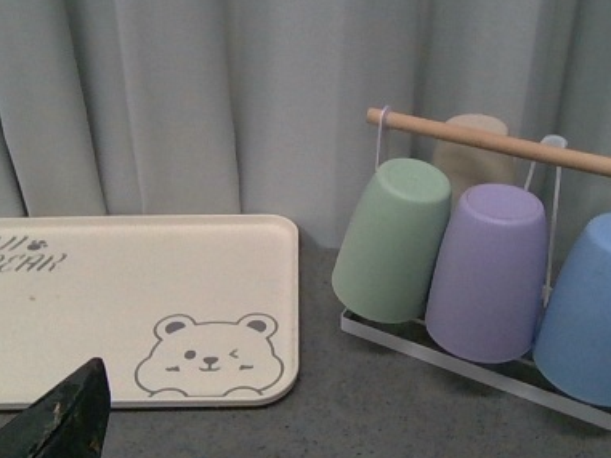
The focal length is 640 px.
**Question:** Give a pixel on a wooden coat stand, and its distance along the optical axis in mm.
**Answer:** not in the image

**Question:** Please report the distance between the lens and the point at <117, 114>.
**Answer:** about 630 mm

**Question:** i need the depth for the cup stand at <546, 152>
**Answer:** about 464 mm

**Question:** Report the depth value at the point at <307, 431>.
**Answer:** about 451 mm

